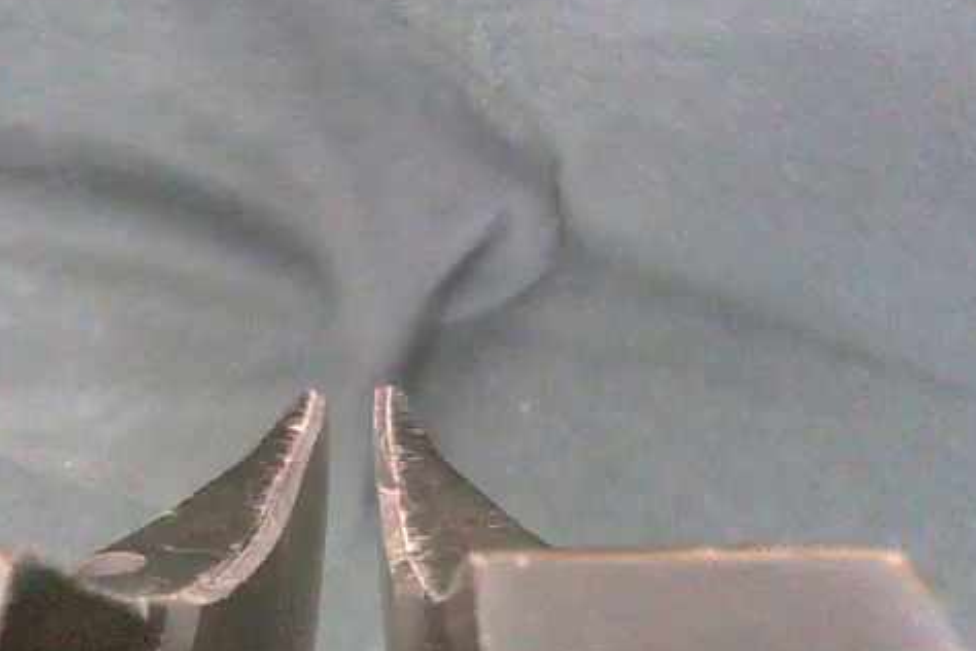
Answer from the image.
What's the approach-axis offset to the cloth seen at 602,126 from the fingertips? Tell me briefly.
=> The cloth seen at 602,126 is 0.077 m ahead.
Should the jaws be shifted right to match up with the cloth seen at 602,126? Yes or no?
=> Yes.
